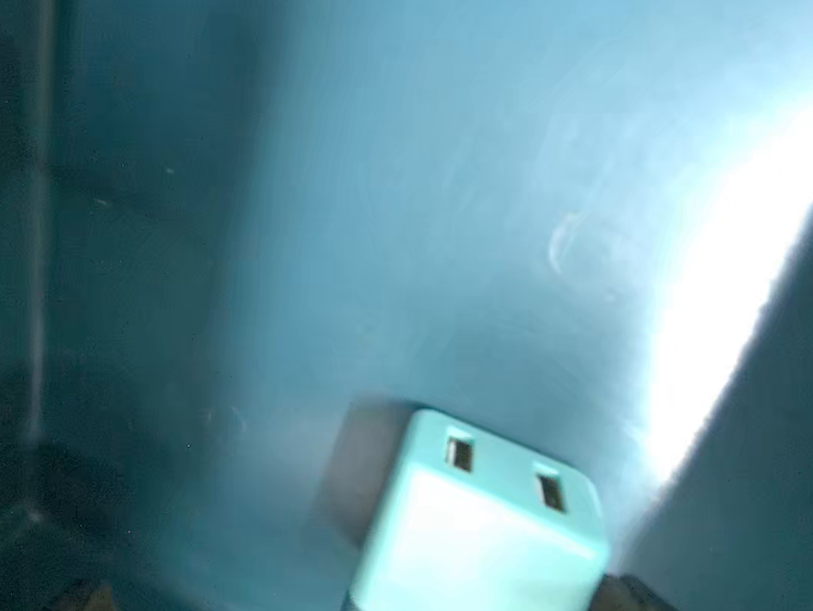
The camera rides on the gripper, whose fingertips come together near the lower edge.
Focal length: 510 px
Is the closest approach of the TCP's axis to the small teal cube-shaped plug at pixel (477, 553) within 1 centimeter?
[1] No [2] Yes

[1] No

